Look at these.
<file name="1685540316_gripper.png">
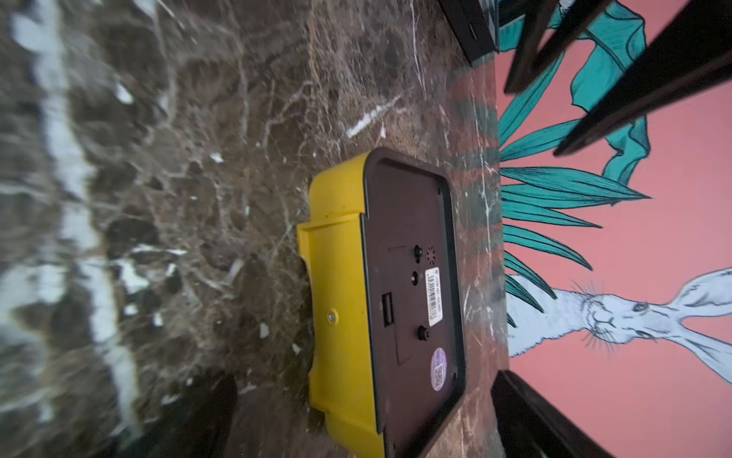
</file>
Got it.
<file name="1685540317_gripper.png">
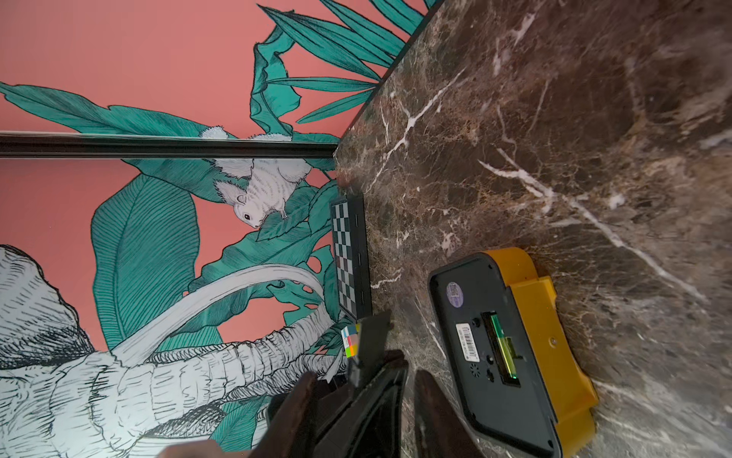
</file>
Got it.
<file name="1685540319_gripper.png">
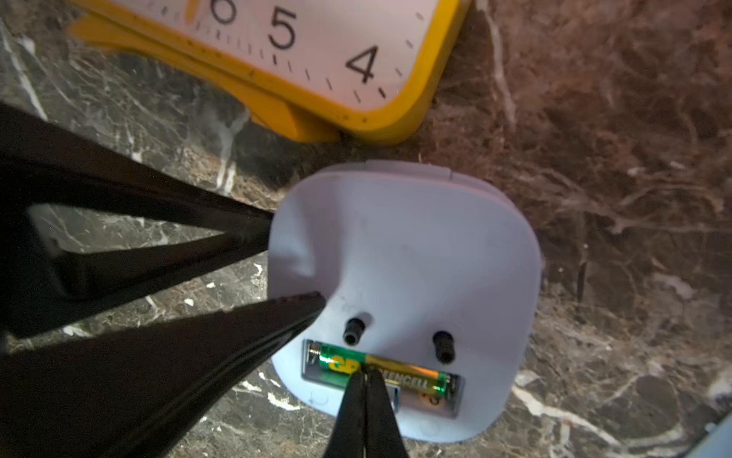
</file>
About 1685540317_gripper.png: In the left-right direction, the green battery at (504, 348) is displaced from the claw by 0.117 metres right.
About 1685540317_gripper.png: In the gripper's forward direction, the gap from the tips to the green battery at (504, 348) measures 0.090 metres.
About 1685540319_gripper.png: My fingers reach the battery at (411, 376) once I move 0.017 metres right, 0.005 metres up and 0.001 metres back.
